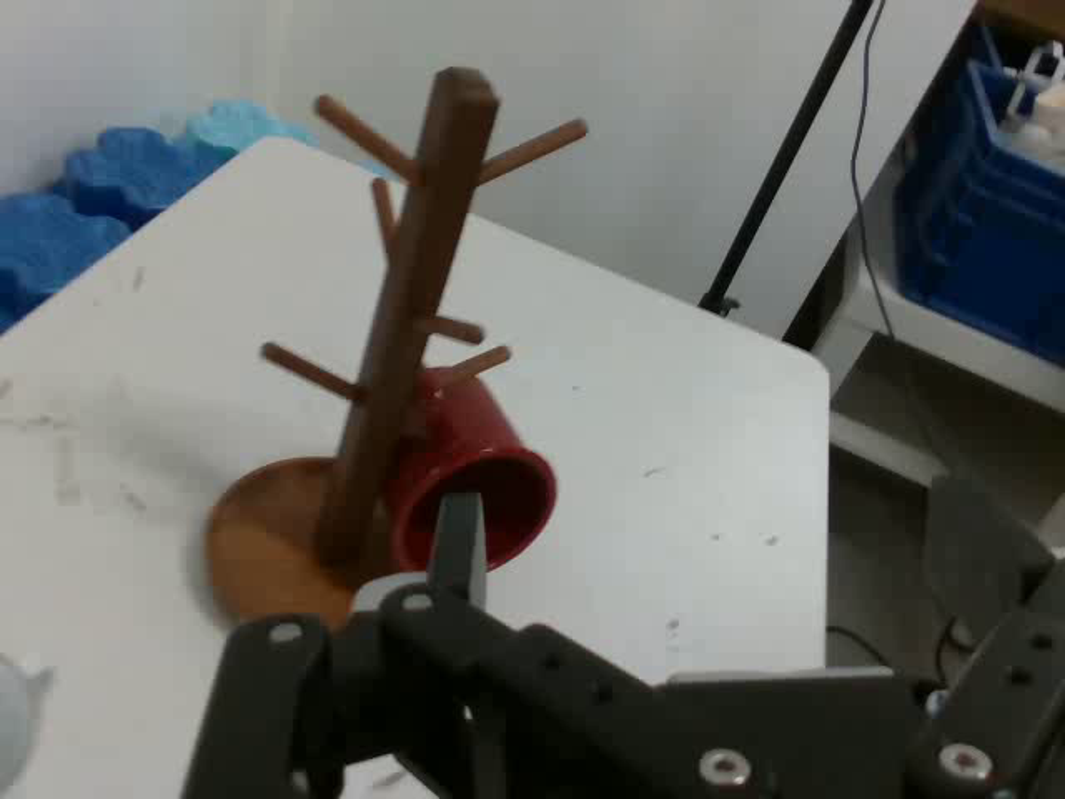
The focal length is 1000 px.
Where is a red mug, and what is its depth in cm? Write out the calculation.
Location: (471, 450)
Endpoints: (391, 469), (551, 469)
Size in pixels = 551 - 391 = 160 px
True size ≈ 8.7 cm
Distance = focal length × true size / size in pixels = 1000 × 8.7 / 160 = 54.4 cm
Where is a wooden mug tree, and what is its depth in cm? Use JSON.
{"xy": [297, 536], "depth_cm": 60.0}
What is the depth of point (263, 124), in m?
1.099
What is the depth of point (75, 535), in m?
0.567
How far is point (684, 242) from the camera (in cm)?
139.3
